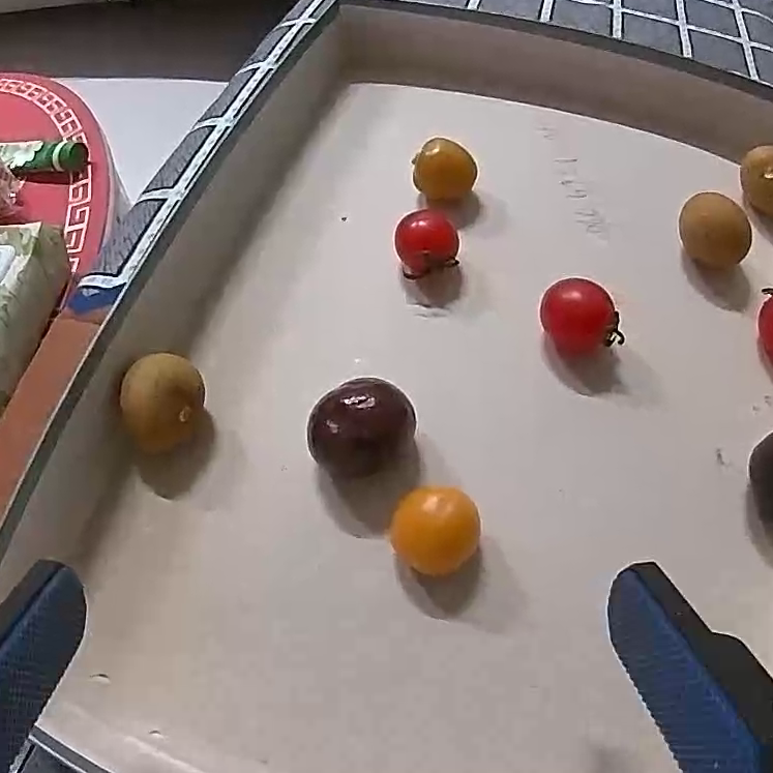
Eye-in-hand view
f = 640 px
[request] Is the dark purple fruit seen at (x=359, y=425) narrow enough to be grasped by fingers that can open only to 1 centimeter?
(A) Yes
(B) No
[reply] (B)
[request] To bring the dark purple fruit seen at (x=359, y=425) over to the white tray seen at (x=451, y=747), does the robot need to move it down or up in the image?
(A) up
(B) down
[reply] (B)
